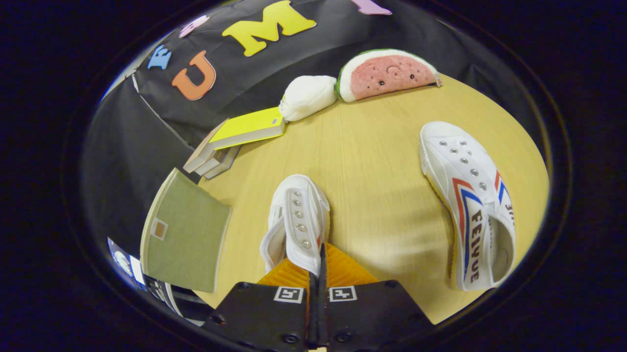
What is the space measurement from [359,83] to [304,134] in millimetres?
209

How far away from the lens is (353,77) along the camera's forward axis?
30.0cm

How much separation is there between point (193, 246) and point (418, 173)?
0.409 meters

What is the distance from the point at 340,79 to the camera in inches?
12.86

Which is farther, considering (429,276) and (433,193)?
(433,193)

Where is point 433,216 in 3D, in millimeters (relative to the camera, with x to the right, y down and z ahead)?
(128, 47, 135)

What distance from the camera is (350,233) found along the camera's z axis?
17.5 centimetres

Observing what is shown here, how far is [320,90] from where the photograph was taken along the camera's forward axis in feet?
1.160

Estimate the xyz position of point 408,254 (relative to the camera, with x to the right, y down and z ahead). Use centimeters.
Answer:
(9.4, 8.9, 12.6)

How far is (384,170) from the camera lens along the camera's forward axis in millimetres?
207

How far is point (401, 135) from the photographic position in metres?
0.228

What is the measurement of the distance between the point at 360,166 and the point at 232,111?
763mm

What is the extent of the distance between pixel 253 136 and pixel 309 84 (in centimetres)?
24.3

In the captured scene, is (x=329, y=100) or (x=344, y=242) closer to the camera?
(x=344, y=242)

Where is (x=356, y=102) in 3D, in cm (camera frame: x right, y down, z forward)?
(10.5, -24.3, 37.3)

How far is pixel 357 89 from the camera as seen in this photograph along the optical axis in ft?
1.065

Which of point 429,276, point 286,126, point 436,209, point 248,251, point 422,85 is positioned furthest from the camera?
point 286,126

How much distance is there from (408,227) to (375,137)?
183 mm

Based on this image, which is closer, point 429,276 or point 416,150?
point 429,276

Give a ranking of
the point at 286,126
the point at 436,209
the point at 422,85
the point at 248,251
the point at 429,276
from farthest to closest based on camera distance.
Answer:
the point at 286,126 → the point at 422,85 → the point at 248,251 → the point at 436,209 → the point at 429,276

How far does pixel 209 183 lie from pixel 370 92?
712 mm

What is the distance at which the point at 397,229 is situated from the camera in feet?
0.494

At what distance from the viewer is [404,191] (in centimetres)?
17.3
